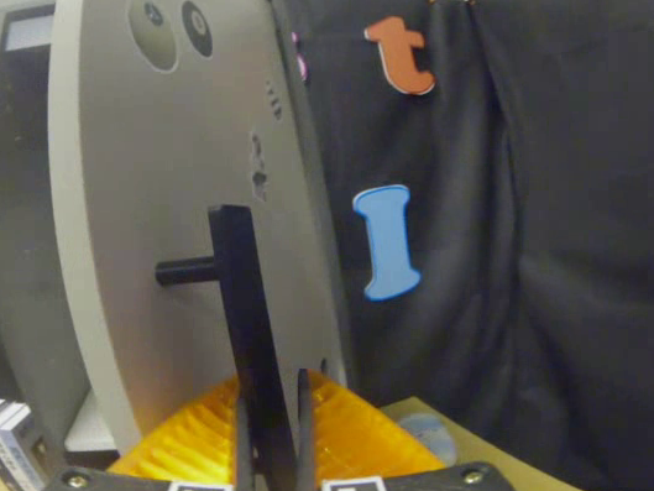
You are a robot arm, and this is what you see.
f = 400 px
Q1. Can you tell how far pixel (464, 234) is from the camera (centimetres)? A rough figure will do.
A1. Approx. 45 centimetres.

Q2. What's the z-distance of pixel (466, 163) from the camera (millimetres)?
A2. Approx. 448 millimetres.

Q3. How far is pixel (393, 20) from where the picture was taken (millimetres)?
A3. Approx. 413 millimetres.

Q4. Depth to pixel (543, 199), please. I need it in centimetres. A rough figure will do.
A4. Approx. 43 centimetres.

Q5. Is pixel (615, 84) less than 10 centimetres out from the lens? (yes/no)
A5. No.

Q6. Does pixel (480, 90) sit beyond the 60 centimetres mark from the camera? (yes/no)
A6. No.

